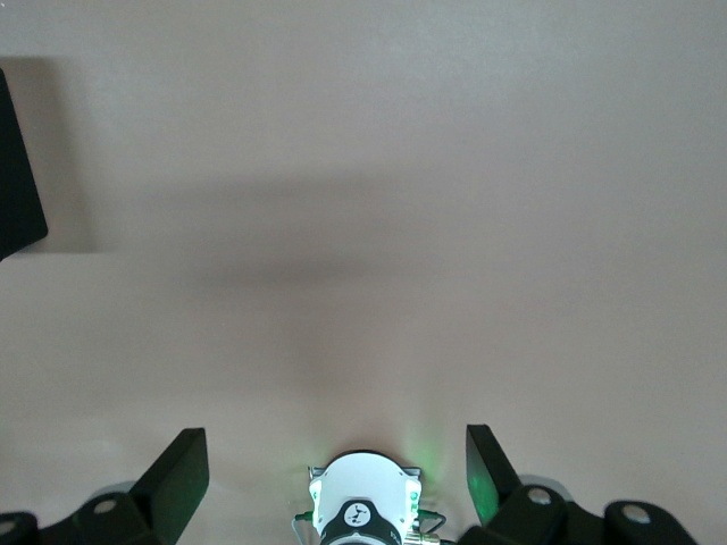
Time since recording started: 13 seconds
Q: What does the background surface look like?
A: It is a plain, pale greyish-beige surface with soft shadows on it.
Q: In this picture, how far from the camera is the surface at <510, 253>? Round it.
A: ~59 cm.
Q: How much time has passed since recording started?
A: 13 seconds
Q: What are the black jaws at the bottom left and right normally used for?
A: Gripping and holding objects
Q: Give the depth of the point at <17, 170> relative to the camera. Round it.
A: ~56 cm.
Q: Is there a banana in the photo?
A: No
